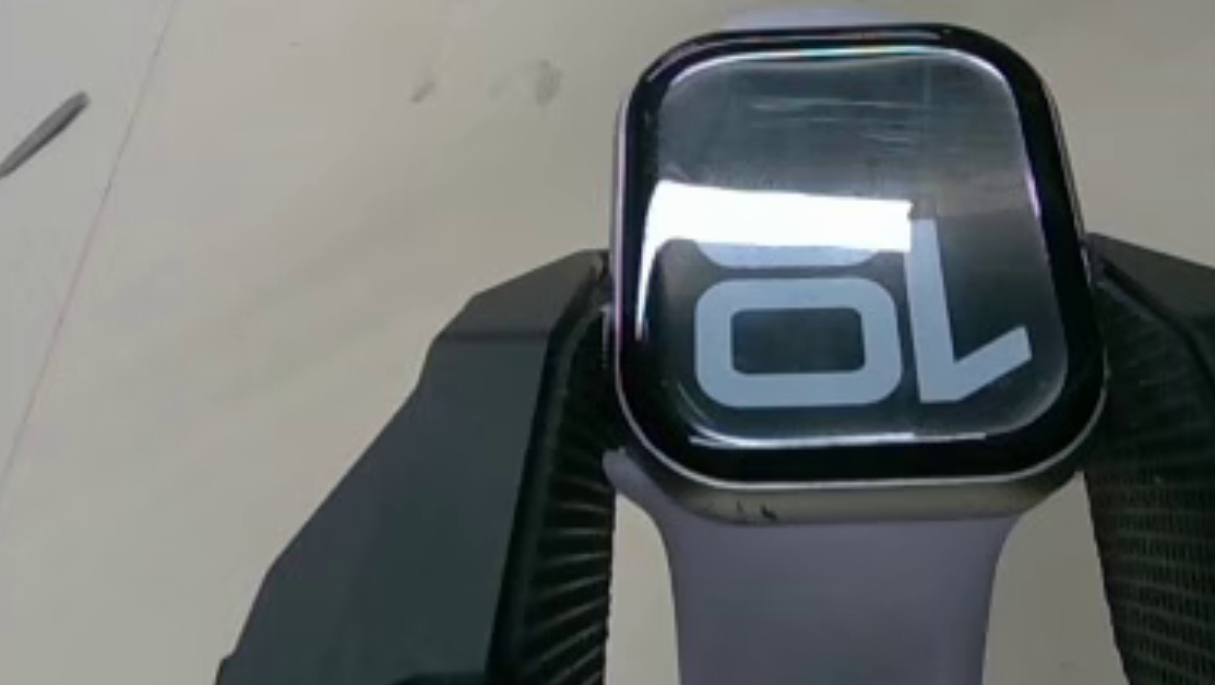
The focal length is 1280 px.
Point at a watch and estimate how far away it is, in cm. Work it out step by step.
Position in the image: (853, 316)
Opposite edges: (620, 486), (1056, 486)
Size in the image = 1056 − 620 = 436 px
Actual size ≈ 2.9 cm
Distance from the camera = focal length × actual size / size in the image = 1280 × 2.9 / 436 = 8.5 cm
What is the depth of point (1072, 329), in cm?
8.7
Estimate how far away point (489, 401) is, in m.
0.074
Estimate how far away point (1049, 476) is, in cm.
8.2
